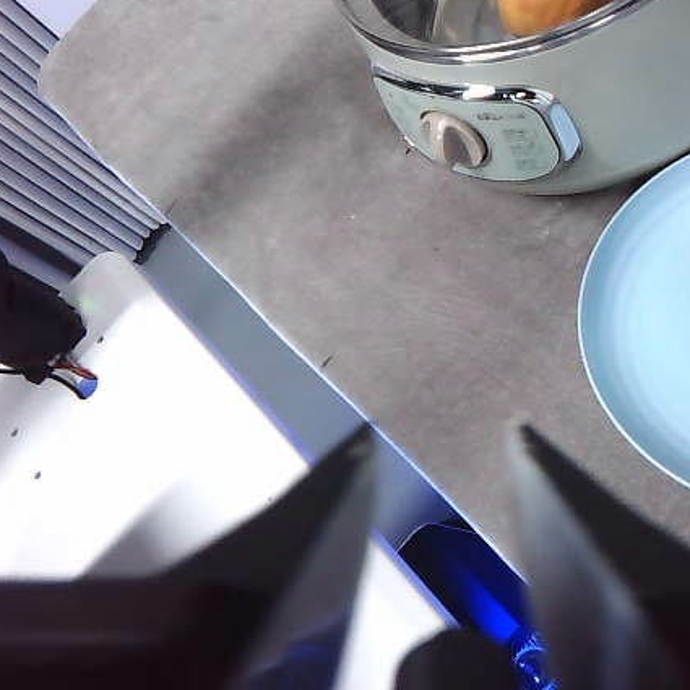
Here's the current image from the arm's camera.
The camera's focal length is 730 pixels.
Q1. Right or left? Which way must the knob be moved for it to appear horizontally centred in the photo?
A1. left

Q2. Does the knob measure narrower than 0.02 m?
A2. no

